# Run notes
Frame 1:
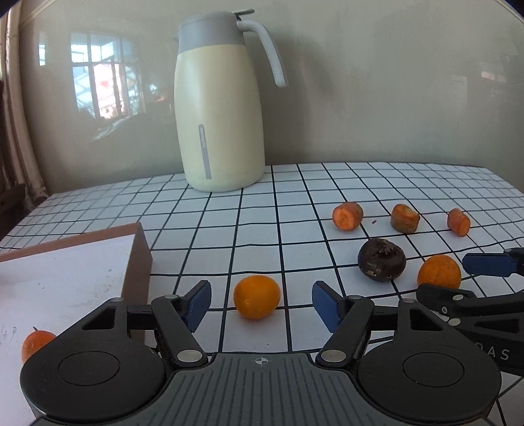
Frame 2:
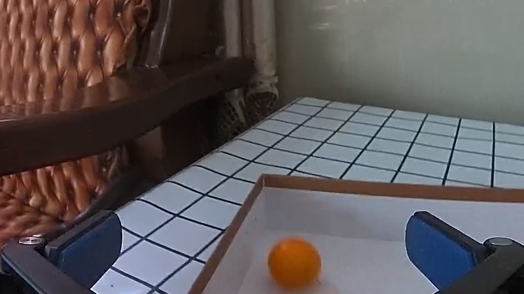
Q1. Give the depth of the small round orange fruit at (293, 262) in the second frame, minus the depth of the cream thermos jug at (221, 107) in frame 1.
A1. -5.3 cm

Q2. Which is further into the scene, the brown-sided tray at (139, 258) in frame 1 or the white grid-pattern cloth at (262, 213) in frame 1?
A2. the white grid-pattern cloth

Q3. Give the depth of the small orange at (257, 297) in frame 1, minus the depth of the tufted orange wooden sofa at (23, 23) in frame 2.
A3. -51.6 cm

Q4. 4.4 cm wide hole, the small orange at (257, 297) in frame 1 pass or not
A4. yes

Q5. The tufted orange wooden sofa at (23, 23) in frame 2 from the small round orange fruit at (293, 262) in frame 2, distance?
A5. 66.9 cm

